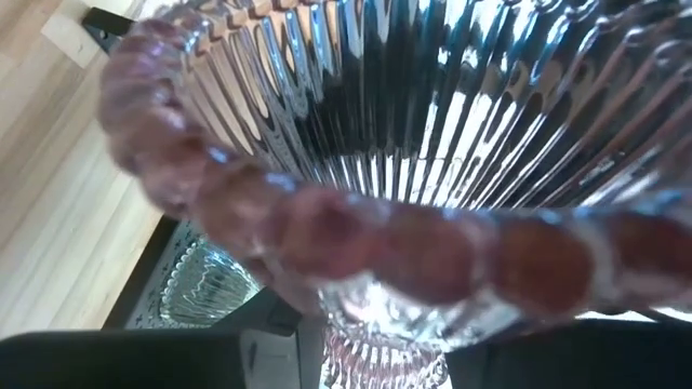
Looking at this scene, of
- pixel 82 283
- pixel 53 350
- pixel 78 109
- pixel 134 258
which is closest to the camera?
pixel 53 350

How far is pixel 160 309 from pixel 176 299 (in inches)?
0.44

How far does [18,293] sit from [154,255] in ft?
0.590

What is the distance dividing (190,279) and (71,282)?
0.654ft

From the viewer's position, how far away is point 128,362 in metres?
0.035

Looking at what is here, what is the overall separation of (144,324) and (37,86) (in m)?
0.177

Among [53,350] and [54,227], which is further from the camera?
[54,227]

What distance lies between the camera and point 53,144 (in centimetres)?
26.3

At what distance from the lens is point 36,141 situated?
24.9cm

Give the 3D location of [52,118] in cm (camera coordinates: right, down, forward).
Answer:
(-21.4, -5.7, 25.5)

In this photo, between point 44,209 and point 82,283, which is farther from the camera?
point 82,283

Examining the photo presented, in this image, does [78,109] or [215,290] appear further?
[78,109]

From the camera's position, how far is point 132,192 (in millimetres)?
377

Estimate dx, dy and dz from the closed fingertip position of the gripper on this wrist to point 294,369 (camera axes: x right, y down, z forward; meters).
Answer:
(-0.018, 0.009, -0.053)

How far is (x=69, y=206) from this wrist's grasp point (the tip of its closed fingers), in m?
0.315

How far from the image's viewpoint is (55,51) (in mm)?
239

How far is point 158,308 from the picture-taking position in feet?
0.727

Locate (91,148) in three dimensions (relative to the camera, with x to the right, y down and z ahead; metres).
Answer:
(-0.218, -0.041, 0.300)

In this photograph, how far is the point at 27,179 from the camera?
25.4 cm

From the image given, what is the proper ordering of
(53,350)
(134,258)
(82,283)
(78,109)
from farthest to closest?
1. (134,258)
2. (82,283)
3. (78,109)
4. (53,350)

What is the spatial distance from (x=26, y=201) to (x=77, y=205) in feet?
0.160

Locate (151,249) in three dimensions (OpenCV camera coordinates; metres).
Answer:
(-0.113, 0.031, 0.206)

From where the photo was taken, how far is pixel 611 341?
4.0 centimetres

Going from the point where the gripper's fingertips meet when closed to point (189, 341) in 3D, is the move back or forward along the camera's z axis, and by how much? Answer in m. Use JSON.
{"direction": "back", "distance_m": 0.075}

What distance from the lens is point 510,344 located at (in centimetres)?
5.8

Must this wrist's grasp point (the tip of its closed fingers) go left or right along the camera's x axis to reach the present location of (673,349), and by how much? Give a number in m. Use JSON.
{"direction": "right", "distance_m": 0.023}

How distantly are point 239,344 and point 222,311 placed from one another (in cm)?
22.5
